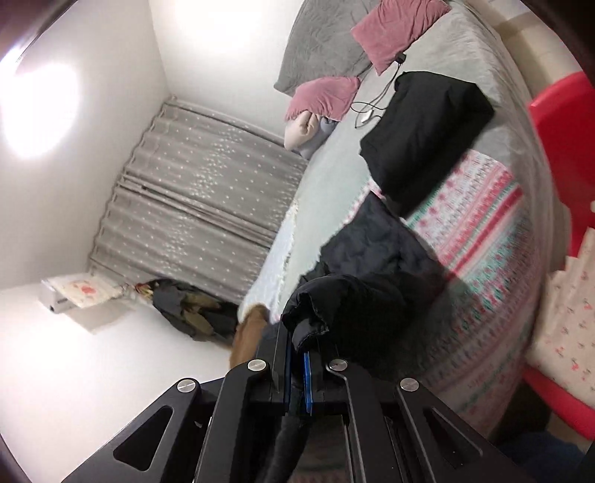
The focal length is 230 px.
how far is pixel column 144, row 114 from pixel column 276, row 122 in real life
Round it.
Roughly 1.8 meters in a straight line.
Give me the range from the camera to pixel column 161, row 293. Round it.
Its depth is about 2.2 meters.
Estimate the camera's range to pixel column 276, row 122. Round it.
2.4 meters or so.
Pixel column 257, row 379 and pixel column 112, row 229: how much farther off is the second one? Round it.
2.1 meters behind.
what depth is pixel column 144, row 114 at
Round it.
The depth is 2.0 meters.
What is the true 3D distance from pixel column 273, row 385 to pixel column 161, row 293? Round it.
Straight line: 2.7 meters.
